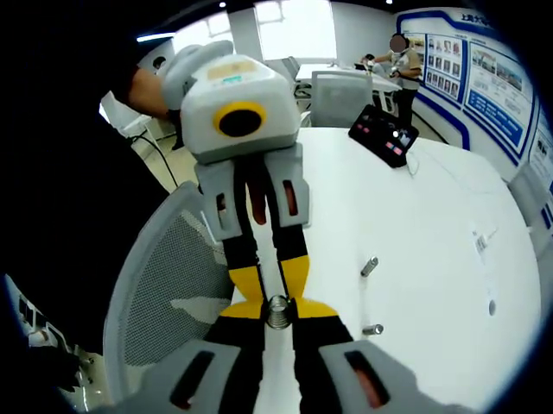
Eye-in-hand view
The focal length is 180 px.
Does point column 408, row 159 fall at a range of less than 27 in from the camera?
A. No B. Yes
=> B. Yes
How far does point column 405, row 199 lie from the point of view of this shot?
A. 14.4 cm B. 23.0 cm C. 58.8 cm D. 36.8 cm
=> D. 36.8 cm
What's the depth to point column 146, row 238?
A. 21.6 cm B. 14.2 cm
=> A. 21.6 cm
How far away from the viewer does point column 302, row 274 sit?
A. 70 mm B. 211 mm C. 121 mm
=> C. 121 mm
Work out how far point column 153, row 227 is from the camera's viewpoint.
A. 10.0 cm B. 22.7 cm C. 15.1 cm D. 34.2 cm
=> B. 22.7 cm
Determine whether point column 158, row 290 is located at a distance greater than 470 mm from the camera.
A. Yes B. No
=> B. No
